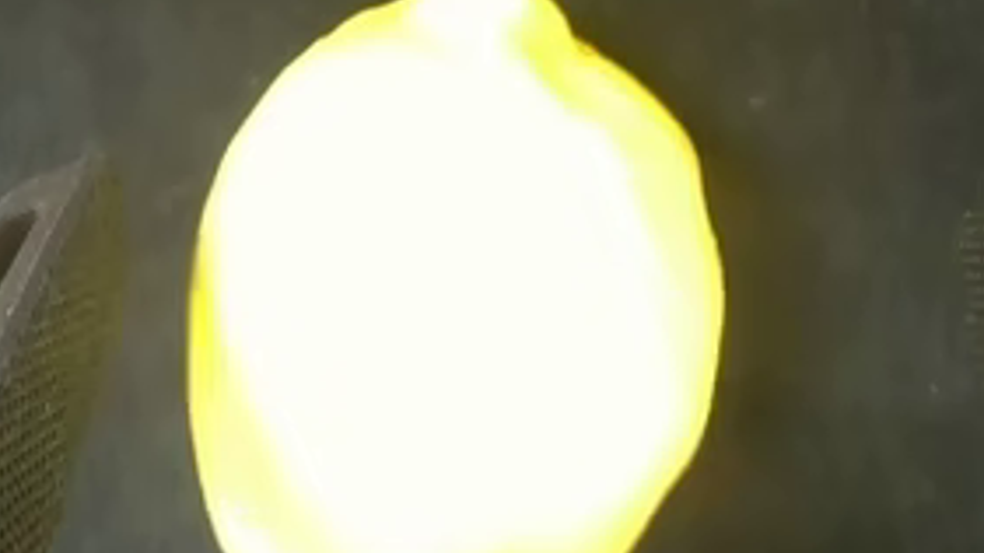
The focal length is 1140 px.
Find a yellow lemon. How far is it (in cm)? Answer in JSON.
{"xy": [453, 320], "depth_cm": 11.6}
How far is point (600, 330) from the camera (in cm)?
11.6
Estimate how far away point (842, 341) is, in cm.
16.8
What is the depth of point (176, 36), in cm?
16.0
